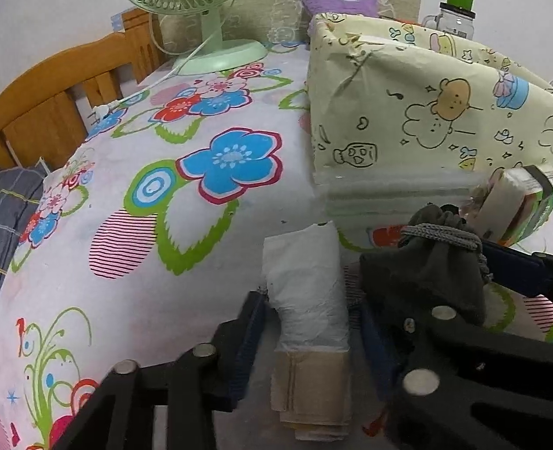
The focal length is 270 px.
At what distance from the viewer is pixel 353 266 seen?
0.14 m

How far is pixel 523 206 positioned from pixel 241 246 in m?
0.17

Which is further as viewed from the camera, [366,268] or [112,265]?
[112,265]

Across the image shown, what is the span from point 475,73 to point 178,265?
0.19 meters

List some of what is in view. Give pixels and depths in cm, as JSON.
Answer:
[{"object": "white folded tissue", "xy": [306, 288], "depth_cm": 11.1}]

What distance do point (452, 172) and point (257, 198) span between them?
0.12 m

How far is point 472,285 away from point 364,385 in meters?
0.06

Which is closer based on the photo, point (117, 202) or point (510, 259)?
point (510, 259)

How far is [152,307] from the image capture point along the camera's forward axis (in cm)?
13.3

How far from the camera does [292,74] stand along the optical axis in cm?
33.8

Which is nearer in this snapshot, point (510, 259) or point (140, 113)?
point (510, 259)

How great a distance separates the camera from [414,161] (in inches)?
5.33

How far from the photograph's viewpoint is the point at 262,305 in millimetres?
109

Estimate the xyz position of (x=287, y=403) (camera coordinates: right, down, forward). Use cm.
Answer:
(0.2, 6.9, 8.9)

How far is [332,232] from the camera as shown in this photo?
128 millimetres

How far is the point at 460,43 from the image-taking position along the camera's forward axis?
184mm

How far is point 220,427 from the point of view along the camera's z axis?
0.305 ft

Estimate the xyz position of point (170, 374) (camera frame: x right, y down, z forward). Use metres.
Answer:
(-0.032, 0.043, 0.066)
